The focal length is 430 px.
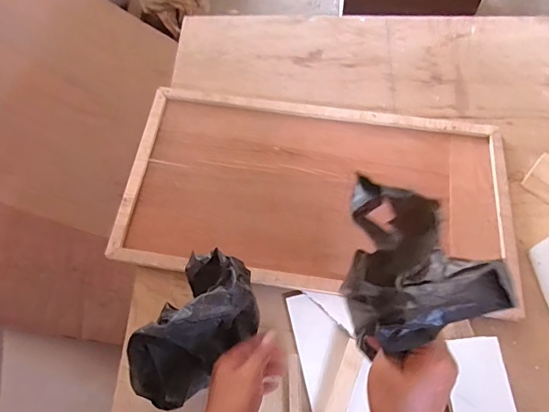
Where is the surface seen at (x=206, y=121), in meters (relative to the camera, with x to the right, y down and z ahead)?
(-0.121, -0.150, 0.757)

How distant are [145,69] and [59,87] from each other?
388mm

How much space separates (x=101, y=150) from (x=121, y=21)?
51.1 cm

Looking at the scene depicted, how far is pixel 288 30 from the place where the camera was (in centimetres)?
86.2

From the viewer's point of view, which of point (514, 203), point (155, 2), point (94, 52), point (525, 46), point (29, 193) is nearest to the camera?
point (514, 203)

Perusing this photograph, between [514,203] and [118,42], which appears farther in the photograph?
[118,42]

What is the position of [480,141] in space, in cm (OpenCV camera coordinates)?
(34.9, -10.9, 72.1)

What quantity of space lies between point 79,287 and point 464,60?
104.9 cm

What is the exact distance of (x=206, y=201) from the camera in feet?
2.306

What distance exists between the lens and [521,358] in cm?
58.6

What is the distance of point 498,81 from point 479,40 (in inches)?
4.01

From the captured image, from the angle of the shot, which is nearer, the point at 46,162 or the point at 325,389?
the point at 325,389

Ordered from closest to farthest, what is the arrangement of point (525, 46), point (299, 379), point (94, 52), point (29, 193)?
point (299, 379), point (525, 46), point (29, 193), point (94, 52)

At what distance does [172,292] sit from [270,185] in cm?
23.2

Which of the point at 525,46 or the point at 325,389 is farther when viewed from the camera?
the point at 525,46

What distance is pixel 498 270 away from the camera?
0.345m

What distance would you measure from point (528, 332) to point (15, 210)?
3.746 feet

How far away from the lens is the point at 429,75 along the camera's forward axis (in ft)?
2.599

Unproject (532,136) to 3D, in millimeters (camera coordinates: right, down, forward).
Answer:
(444, -120, 732)

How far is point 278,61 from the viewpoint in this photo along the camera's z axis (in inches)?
32.83

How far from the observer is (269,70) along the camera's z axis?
823 millimetres

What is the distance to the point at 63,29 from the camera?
4.423 feet

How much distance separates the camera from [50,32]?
51.85 inches
